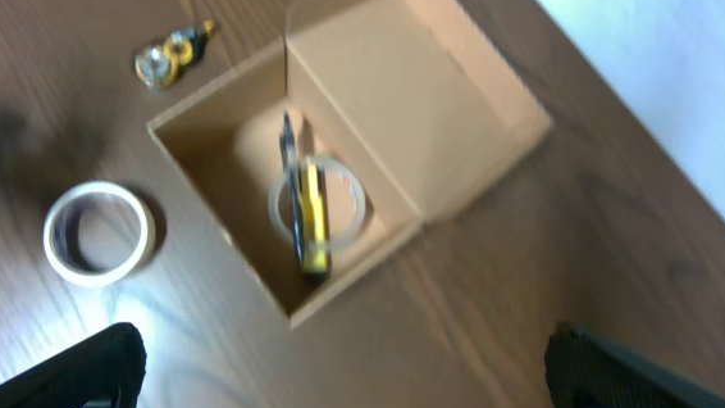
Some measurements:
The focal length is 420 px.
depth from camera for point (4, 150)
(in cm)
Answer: approximately 38.4 cm
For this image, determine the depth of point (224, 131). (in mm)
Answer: approximately 403 mm
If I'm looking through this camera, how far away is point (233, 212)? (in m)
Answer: approximately 0.411 m
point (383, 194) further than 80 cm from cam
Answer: no
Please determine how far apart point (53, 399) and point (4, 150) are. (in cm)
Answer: approximately 44.7 cm
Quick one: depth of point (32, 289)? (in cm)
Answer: approximately 37.1 cm
